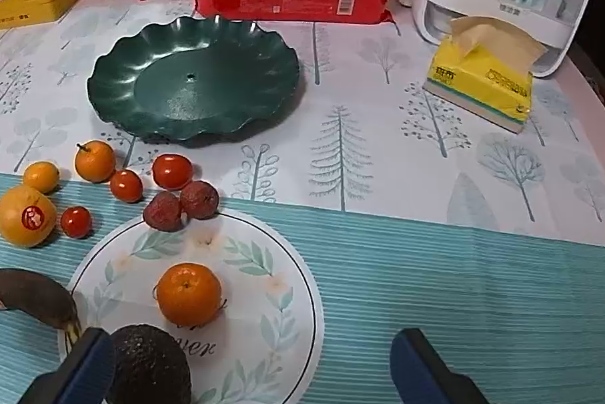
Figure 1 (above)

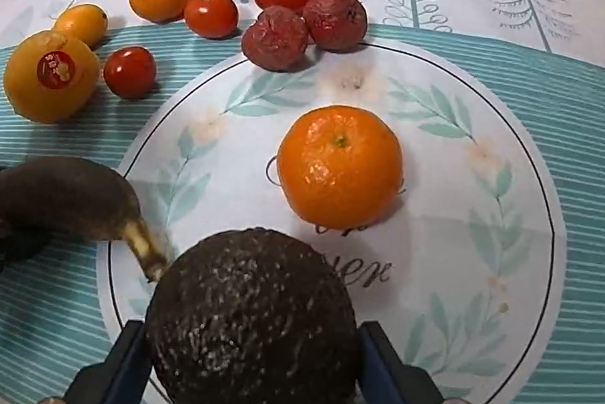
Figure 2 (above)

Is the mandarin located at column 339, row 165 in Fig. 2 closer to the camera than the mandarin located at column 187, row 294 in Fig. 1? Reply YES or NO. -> YES
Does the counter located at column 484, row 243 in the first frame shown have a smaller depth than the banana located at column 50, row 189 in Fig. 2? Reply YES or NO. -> NO
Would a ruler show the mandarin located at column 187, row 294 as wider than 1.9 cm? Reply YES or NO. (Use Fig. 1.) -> YES
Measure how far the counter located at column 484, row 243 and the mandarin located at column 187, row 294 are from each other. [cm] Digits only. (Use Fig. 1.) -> 26.5
